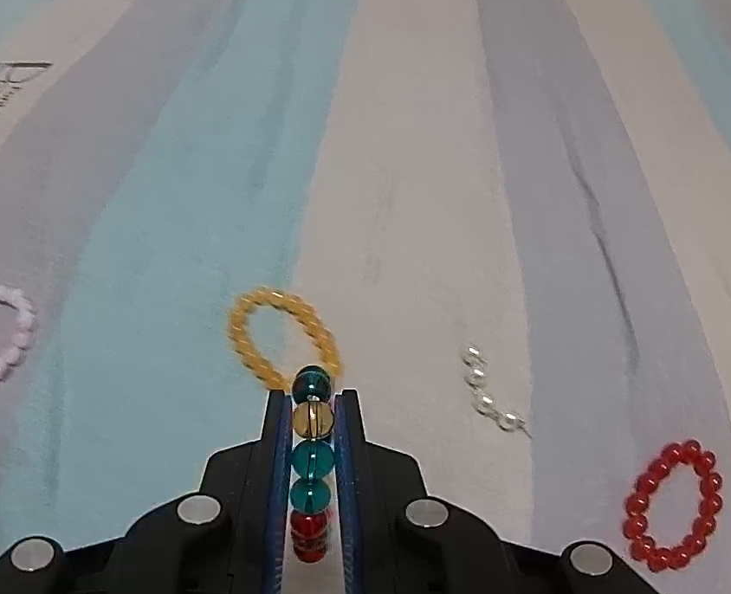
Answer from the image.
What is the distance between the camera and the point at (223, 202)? ~14.0 in.
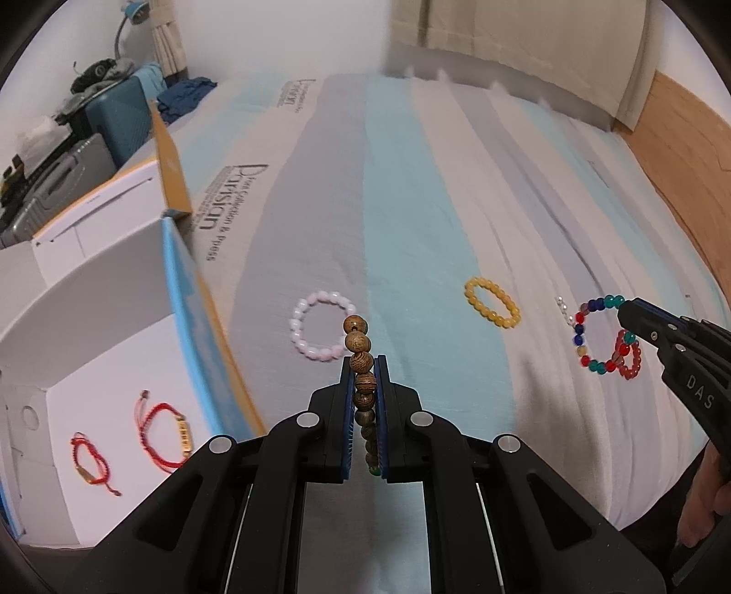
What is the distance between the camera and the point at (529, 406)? ~9.1 in.
